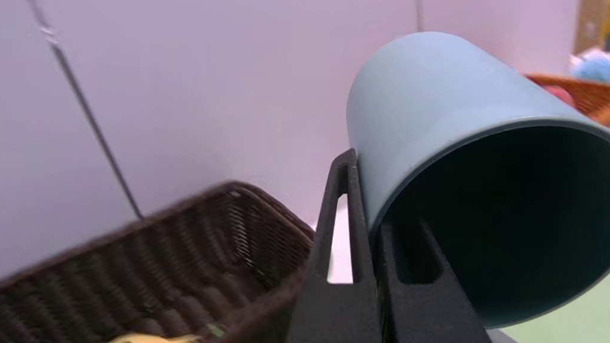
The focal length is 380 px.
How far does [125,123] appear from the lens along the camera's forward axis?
0.370 metres

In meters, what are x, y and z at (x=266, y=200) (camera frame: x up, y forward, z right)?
(-0.030, 0.392, -0.039)

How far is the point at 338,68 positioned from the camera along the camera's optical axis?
467 mm

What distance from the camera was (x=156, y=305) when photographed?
0.414 m

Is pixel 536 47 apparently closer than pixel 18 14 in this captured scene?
No

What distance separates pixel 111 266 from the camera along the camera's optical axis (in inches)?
15.21

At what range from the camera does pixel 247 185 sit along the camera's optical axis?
0.424 meters

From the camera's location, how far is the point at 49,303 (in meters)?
0.366

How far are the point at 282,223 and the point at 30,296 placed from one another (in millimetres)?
236

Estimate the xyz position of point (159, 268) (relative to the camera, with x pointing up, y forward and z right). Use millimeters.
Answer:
(-103, 410, -152)

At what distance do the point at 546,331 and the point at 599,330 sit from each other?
0.039 metres

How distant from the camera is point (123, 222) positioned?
1.305 ft

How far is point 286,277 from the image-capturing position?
38.0 centimetres

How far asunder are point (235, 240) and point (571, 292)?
0.379 meters

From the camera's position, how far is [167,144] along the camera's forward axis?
395 millimetres

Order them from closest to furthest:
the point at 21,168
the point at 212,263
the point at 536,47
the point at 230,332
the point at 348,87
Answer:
the point at 230,332 → the point at 21,168 → the point at 212,263 → the point at 348,87 → the point at 536,47

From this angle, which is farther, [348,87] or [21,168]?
[348,87]

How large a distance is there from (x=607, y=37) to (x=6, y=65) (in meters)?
1.705

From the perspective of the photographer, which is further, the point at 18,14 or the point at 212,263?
the point at 212,263

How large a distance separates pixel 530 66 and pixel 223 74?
0.567 meters

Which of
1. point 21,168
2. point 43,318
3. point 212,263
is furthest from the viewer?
point 212,263

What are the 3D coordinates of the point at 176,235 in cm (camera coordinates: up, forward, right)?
(-6.8, 41.3, -13.5)

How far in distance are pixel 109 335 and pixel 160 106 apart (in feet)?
0.776
